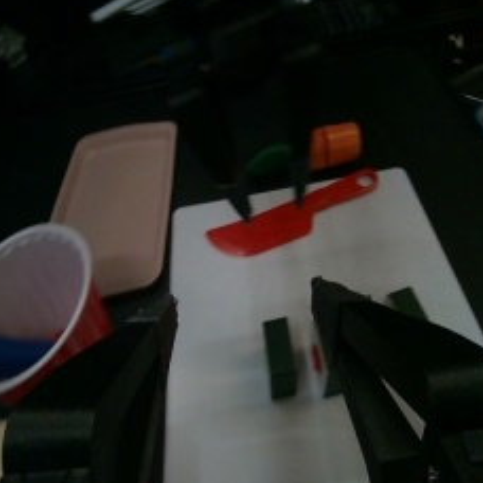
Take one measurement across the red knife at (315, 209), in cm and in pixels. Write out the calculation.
Actual span ≈ 16.2 cm
Edges: (218, 248), (376, 186)
Span in the image = sqrt((376 - 218)^2 + (248 - 186)^2) = 170 px
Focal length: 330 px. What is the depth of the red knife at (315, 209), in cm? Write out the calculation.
Distance = focal length * actual span / span in the image = 330 * 16.2 / 170 = 31.4 cm
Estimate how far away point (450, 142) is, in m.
0.345
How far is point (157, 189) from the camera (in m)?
0.366
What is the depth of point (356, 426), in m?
0.110
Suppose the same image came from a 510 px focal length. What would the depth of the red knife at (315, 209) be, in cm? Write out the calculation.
Distance = focal length * actual span / span in the image = 510 * 16.2 / 170 = 48.6 cm
